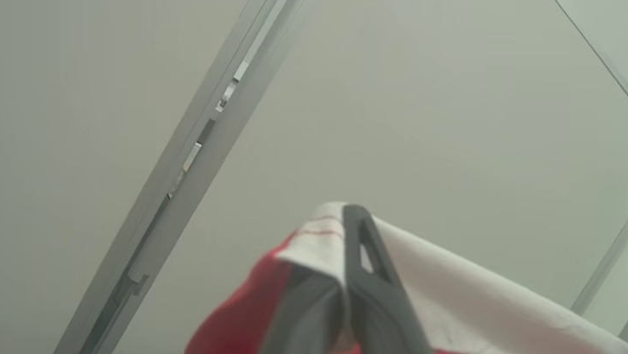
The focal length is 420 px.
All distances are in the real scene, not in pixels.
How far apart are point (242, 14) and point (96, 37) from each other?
17.0cm

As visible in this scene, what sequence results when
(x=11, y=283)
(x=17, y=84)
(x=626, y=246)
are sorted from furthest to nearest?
(x=626, y=246) → (x=11, y=283) → (x=17, y=84)

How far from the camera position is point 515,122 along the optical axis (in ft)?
2.595

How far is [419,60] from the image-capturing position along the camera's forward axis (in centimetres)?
66.9

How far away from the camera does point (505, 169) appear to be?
0.827 m

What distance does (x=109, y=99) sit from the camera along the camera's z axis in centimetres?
51.9

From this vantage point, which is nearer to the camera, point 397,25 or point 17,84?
point 17,84

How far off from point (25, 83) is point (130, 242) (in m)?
0.235

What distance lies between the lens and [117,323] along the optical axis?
63.1cm

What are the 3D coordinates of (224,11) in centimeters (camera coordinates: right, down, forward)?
(-11.1, -20.6, 53.6)

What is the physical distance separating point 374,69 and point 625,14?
22.60 inches

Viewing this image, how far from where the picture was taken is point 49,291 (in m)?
0.570

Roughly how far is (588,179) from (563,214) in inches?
3.97

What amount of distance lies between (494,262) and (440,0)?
55.6 cm

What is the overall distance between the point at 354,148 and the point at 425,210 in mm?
201

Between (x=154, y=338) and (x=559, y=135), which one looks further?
(x=559, y=135)

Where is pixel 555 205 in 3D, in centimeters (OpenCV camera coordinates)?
(53.9, 6.4, 92.0)

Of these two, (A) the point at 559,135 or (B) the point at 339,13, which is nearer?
(B) the point at 339,13

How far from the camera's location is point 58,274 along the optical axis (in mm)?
568

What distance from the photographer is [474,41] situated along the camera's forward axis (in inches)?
27.27

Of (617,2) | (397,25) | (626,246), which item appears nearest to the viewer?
(397,25)

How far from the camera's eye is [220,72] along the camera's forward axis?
56.7cm

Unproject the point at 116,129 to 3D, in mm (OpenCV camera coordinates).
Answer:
(-239, -57, 535)
